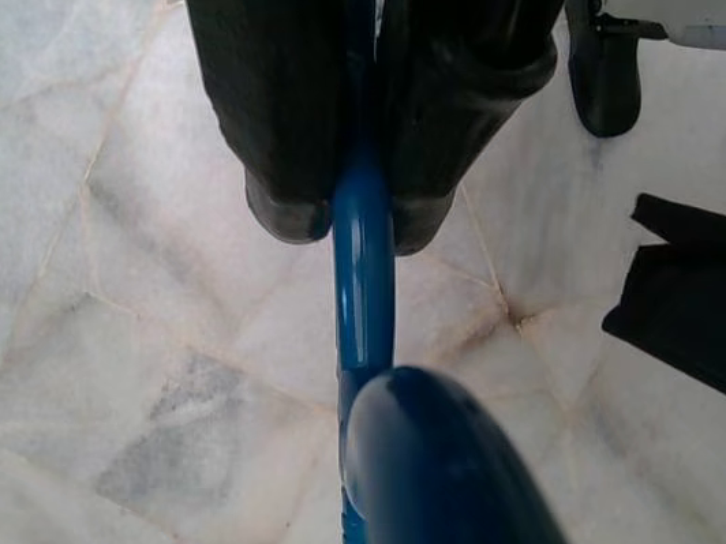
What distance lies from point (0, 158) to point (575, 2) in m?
0.656

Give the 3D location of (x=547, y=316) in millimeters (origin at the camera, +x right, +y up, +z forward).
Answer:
(219, -53, 655)

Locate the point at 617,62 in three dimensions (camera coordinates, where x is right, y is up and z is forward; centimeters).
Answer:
(26.4, 21.8, 57.9)

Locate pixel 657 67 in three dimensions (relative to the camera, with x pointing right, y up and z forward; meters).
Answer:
(0.323, 0.225, 0.614)

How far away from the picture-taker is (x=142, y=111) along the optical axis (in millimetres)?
604

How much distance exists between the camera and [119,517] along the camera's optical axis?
69.4 centimetres

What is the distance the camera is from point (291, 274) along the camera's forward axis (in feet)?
2.105

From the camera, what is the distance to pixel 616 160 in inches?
24.59

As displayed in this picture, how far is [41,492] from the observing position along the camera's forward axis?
686 mm

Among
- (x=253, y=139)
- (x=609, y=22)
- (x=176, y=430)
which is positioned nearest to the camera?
(x=253, y=139)

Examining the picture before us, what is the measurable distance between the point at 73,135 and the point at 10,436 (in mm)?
394

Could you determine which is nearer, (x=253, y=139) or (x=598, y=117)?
(x=253, y=139)

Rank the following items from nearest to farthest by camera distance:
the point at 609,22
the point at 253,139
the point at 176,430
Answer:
the point at 253,139
the point at 609,22
the point at 176,430

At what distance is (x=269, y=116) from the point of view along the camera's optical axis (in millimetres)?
63

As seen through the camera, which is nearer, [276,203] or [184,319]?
[276,203]

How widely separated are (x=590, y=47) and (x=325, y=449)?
54.7cm

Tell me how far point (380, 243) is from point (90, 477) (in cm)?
75.4

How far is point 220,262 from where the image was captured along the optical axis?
63.8 centimetres

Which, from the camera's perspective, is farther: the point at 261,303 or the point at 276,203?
the point at 261,303

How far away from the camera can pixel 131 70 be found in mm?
597

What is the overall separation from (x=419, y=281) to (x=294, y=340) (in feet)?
0.545

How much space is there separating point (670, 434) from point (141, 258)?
2.248 feet

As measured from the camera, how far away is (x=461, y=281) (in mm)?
645
